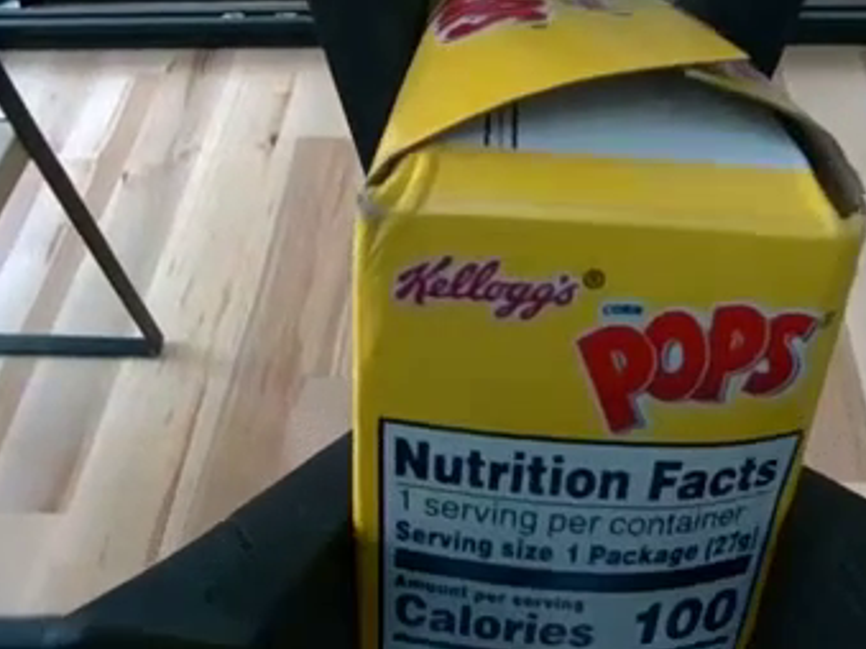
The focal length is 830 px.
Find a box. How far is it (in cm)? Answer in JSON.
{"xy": [614, 221], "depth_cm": 6.2}
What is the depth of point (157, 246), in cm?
45.6
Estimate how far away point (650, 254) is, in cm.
6.3
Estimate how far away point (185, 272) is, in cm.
44.3
